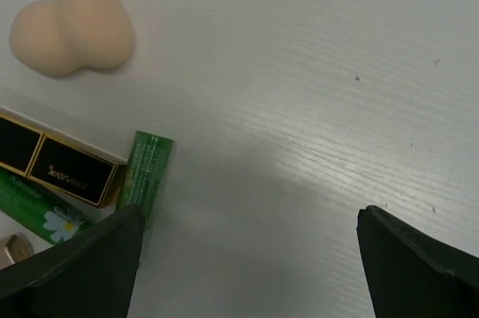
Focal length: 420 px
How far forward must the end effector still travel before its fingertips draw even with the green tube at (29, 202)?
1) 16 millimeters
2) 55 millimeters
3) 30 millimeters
3
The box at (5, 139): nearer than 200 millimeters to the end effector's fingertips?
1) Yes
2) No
1
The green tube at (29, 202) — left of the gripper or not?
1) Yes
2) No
1
